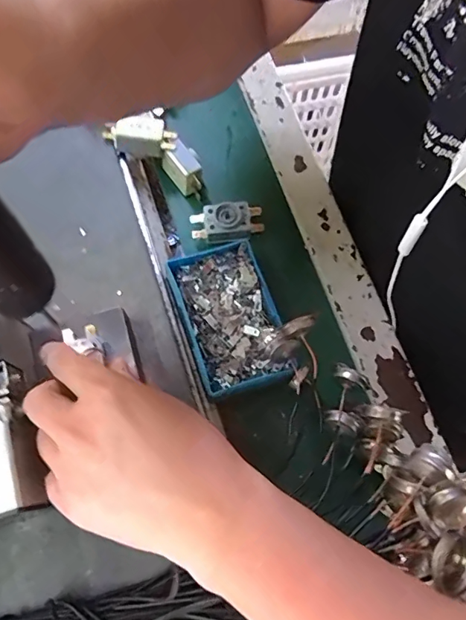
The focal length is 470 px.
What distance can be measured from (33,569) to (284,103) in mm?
438

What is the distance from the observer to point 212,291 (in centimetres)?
37.6

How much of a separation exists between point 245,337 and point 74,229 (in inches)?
6.27

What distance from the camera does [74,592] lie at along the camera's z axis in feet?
0.931

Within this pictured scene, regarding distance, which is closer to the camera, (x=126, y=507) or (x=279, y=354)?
(x=126, y=507)

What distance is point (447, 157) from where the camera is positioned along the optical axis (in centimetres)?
29.3

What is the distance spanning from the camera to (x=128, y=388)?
0.224 metres

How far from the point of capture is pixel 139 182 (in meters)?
0.423

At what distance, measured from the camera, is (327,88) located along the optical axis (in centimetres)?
71.2

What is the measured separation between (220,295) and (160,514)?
7.87 inches

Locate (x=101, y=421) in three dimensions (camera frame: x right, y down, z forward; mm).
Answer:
(-63, 54, 219)

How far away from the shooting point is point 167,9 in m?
0.237

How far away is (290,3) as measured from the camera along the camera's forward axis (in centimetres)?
32.4

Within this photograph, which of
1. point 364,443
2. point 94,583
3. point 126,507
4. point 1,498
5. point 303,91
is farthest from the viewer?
point 303,91

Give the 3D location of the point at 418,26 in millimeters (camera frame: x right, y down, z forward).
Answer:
(109, -165, 295)

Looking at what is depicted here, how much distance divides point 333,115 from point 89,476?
69.1 centimetres

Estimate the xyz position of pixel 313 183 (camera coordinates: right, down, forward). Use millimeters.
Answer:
(70, -110, 426)

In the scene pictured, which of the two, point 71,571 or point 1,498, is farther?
point 71,571

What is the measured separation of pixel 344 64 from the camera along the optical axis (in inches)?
26.47

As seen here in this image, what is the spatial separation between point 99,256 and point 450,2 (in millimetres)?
272

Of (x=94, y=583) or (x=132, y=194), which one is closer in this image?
(x=94, y=583)

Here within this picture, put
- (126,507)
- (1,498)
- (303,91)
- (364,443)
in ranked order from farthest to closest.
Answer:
(303,91) → (364,443) → (1,498) → (126,507)

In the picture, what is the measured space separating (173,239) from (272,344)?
6.16 inches
